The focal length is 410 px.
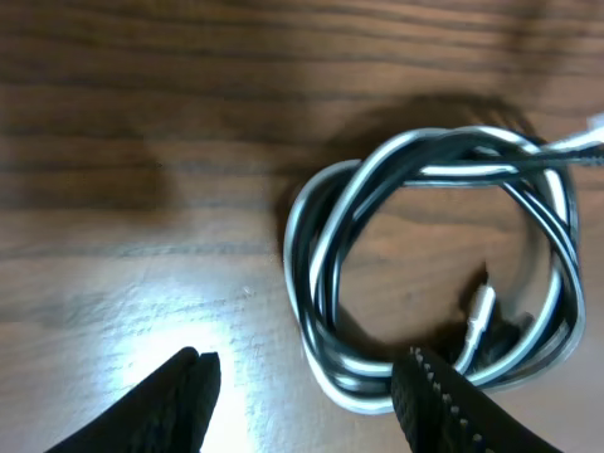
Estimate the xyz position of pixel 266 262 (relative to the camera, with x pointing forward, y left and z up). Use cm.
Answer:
(14.1, 1.2, -1.2)

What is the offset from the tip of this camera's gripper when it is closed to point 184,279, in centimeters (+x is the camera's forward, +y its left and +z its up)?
(3.7, 3.8, 1.7)

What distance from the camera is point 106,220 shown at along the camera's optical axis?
0.392 feet

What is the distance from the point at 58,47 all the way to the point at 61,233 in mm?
50

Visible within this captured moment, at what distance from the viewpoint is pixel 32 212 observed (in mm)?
112

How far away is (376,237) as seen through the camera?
0.155m

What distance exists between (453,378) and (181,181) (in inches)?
3.59

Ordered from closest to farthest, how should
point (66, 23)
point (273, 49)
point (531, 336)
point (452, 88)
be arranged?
point (66, 23)
point (273, 49)
point (452, 88)
point (531, 336)

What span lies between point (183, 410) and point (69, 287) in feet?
0.199

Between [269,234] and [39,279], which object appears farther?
[269,234]

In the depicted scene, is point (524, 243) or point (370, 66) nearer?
point (370, 66)

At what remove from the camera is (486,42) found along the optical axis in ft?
0.499

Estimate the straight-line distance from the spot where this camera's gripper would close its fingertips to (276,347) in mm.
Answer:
58

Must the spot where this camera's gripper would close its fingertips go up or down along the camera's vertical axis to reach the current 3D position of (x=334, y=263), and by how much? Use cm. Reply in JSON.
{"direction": "up", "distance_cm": 2.2}

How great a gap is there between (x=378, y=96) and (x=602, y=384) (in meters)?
0.232

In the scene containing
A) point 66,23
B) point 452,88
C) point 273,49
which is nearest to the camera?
point 66,23

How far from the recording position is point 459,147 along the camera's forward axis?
135 mm

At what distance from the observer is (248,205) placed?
13.4 cm

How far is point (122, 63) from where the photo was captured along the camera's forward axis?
0.111m

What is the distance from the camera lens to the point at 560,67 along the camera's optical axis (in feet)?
0.553

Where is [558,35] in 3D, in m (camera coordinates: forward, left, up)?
(0.164, -0.105, 0.078)

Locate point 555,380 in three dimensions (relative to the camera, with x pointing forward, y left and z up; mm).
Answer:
(223, -141, -85)

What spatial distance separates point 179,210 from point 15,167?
44 mm

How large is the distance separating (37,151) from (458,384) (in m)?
0.116

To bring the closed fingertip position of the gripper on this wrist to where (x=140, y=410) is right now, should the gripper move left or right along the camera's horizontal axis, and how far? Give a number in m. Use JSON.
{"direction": "left", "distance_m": 0.026}

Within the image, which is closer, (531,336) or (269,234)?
(269,234)

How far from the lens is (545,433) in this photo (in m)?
0.232
